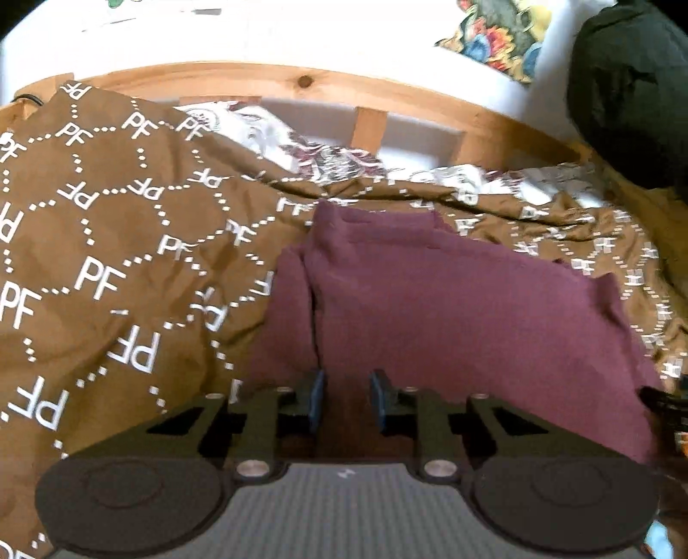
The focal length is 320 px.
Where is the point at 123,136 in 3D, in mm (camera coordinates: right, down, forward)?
(-214, -155, 219)

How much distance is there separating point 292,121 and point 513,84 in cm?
44.5

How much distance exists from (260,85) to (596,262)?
0.53m

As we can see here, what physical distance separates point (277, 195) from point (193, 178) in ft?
0.30

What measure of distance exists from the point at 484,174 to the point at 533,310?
11.95 inches

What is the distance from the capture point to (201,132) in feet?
0.95

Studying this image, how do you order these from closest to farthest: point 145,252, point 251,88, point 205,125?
point 145,252 < point 205,125 < point 251,88

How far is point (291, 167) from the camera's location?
1.232ft

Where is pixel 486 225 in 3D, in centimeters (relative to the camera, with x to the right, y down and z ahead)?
(16.4, -8.7, 34.9)

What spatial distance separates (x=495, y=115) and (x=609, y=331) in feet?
1.30

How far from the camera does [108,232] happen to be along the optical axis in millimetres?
187

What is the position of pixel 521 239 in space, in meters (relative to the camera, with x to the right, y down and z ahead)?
(0.221, -0.076, 0.360)

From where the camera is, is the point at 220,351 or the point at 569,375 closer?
the point at 220,351

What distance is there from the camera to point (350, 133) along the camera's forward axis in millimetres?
443

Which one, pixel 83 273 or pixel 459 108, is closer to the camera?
pixel 83 273

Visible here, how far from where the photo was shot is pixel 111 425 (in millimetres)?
133

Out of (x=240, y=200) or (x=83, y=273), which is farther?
(x=240, y=200)

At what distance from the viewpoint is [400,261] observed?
0.929 feet

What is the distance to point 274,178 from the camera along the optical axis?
1.103 feet

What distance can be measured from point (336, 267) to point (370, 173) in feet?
0.74

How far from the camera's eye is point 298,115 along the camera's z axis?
1.365ft

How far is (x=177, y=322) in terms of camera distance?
0.18 metres

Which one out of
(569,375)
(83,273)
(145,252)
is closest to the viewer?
(83,273)
